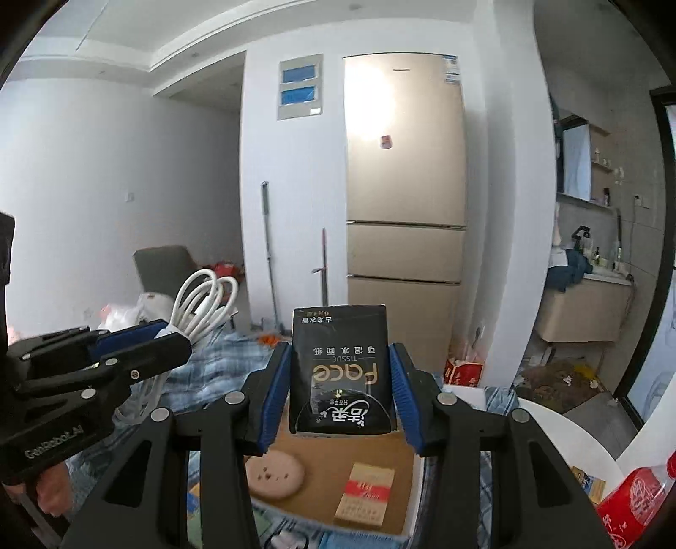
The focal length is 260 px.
I need to know: is the black face-tissue pack at x=341, y=372 over 0.051 meters from the camera? Yes or no?
Answer:
Yes
I need to know: is the spot at pixel x=474, y=237 over 1.1 meters from the camera? Yes or no?
Answer:
Yes
I need to know: is the spot at pixel x=251, y=386 over 0.1 meters from the camera? Yes or no?
Answer:
No
I need to know: is the spot at pixel x=486, y=455 over 0.4 meters from the camera? Yes or no?
Answer:
No
